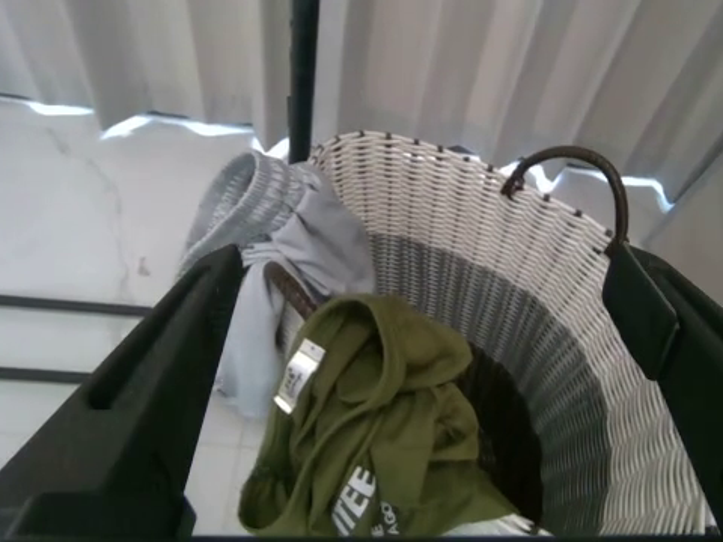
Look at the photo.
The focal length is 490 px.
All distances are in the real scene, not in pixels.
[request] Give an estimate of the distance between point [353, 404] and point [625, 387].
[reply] 32.6 cm
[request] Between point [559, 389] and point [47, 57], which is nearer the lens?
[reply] point [559, 389]
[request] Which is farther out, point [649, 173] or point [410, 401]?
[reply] point [649, 173]
